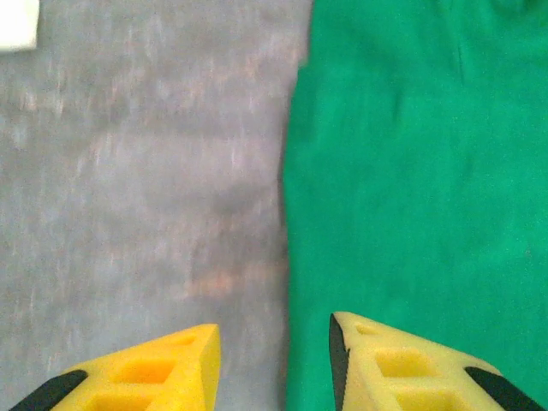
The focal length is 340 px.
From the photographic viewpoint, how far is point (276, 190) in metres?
0.181

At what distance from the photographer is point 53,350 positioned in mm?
173

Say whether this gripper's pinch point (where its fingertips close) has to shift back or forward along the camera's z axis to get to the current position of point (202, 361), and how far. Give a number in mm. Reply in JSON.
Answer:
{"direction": "back", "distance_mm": 21}

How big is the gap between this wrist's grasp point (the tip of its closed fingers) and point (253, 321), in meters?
0.092

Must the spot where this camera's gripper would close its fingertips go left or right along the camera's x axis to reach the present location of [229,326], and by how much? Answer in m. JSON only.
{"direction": "left", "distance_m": 0.023}

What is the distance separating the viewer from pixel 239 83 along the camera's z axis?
0.178 meters

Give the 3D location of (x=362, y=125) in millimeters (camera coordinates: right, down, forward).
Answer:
(49, -43, 178)

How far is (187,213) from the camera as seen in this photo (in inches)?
6.97

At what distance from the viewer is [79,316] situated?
17.3 centimetres

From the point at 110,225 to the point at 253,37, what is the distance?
125 millimetres

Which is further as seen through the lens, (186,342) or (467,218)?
(467,218)

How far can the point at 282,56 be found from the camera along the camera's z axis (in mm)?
180

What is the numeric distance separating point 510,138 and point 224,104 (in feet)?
0.520

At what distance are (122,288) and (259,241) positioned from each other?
7.5cm

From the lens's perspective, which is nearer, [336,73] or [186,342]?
[186,342]

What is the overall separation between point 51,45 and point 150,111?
5.9cm

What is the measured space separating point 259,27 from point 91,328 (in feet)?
0.595

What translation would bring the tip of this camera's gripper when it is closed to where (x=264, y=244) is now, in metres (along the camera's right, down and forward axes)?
(-0.004, -0.014, 0.087)

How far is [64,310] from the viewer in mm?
173

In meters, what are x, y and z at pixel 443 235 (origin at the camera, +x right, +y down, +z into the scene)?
(0.094, 0.016, 0.181)

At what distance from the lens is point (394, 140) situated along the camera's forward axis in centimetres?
17.9

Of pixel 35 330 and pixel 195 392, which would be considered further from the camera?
pixel 35 330

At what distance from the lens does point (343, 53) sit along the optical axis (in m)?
0.176

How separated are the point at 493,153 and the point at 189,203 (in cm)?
16.8

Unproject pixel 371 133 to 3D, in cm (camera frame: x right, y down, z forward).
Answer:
(5.4, -3.9, 17.8)
